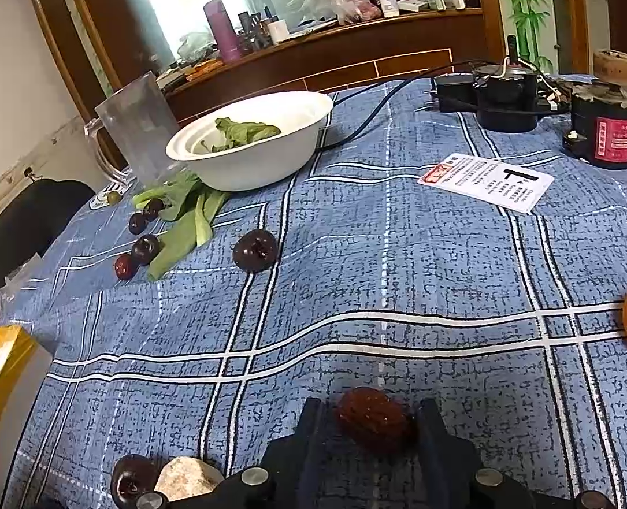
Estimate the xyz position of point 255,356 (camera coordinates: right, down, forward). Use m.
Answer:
(-0.029, 0.049, 0.166)

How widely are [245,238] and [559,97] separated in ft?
0.994

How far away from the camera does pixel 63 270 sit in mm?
379

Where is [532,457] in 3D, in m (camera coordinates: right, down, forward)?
(0.073, 0.066, 0.088)

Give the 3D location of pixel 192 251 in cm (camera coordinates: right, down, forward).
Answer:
(-9.4, -0.5, 26.4)

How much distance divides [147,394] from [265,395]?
0.258 ft

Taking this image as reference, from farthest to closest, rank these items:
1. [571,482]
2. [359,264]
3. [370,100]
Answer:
[370,100] → [359,264] → [571,482]

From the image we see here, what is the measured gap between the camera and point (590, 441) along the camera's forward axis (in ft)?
0.267

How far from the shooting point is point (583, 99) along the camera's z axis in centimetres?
18.1

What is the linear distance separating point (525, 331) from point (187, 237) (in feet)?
0.830

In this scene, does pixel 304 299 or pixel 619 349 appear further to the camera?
pixel 304 299

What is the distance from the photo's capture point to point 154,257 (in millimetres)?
286

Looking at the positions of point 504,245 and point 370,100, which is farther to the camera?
point 370,100

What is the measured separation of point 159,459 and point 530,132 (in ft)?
1.161

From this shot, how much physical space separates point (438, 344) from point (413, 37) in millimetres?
917

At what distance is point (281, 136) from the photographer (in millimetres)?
254

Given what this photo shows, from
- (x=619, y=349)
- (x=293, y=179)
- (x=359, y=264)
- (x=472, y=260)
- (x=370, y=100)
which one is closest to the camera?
(x=619, y=349)

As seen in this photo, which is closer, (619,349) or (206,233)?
(619,349)

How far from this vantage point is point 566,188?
0.605 ft

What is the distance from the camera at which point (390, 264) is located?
0.592 feet

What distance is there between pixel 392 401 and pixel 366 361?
0.029m

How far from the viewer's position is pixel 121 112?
0.351 meters

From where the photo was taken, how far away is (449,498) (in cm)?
6.1
